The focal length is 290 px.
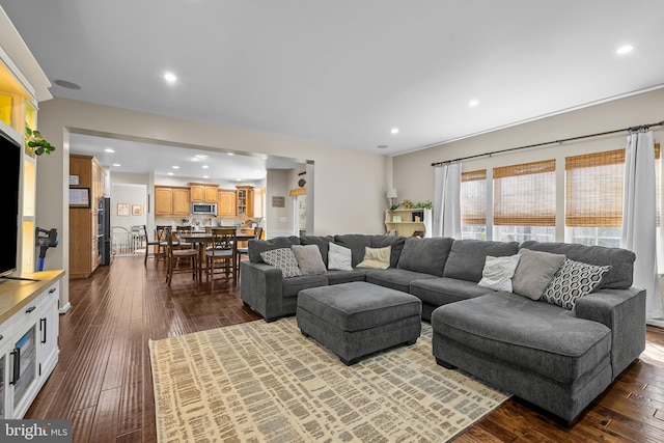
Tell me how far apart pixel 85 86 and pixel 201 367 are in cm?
326

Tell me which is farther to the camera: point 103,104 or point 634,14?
point 103,104

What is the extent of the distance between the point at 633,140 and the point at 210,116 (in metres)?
5.24

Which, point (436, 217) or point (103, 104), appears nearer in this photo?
point (103, 104)

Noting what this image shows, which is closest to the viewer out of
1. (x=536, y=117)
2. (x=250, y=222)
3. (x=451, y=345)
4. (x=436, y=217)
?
(x=451, y=345)

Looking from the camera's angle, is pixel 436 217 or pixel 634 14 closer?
pixel 634 14

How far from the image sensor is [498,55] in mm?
2582

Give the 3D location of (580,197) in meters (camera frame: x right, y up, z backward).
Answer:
(3.25, 0.31, -3.85)

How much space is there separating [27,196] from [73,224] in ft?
14.1

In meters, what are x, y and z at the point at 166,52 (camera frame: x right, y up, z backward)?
(-1.44, 1.47, -2.56)

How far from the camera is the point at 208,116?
4.16 metres

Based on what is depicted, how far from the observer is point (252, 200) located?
35.0 feet

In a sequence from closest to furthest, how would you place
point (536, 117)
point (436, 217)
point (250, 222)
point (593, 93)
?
point (593, 93)
point (536, 117)
point (436, 217)
point (250, 222)

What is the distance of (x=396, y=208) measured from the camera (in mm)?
6227

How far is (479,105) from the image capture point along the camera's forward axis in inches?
146

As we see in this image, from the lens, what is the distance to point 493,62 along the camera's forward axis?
8.86 feet

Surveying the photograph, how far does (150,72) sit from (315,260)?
274 cm

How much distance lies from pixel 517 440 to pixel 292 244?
3.17 meters

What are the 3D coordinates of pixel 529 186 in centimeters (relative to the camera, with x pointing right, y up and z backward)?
(293, 52, -437)

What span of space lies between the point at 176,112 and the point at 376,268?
3513 millimetres

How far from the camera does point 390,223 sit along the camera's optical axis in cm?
641

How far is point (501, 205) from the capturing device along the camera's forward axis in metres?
4.70

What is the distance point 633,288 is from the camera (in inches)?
92.0
